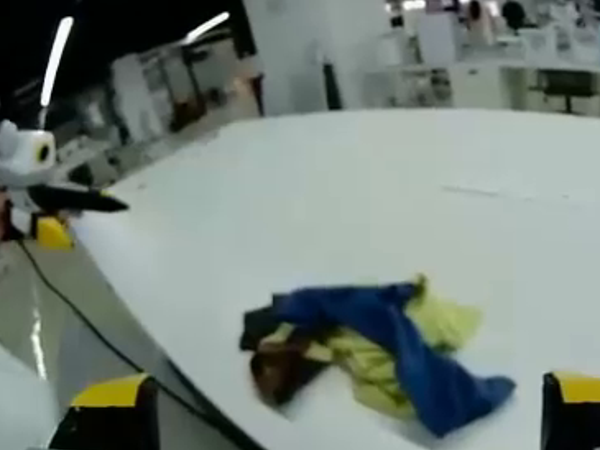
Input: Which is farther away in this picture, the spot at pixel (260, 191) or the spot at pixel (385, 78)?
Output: spot at pixel (385, 78)
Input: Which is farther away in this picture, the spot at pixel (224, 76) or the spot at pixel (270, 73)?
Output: spot at pixel (224, 76)
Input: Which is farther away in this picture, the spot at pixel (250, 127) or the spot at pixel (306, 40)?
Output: spot at pixel (306, 40)
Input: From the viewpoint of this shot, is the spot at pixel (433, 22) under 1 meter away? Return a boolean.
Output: False
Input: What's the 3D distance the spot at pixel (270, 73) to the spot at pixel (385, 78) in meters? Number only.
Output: 1.2
